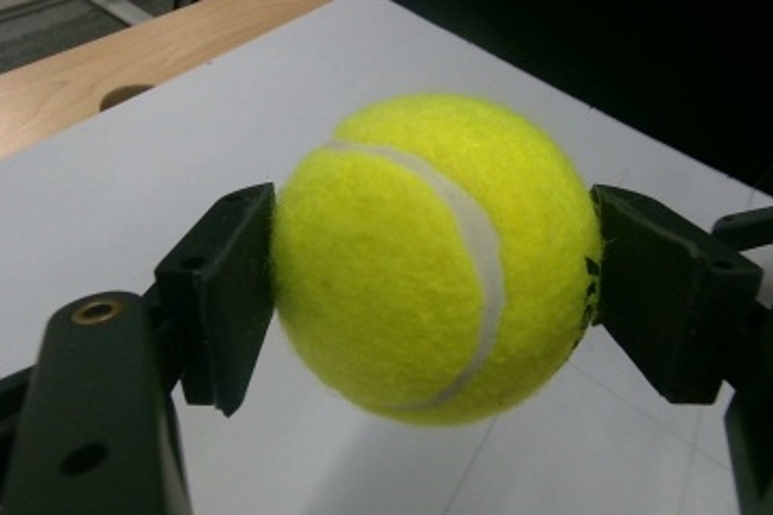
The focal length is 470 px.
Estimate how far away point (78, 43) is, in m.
1.420
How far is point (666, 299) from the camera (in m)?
0.083
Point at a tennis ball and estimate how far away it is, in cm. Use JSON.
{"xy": [436, 232], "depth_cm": 7.6}
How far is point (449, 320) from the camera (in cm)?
7.9
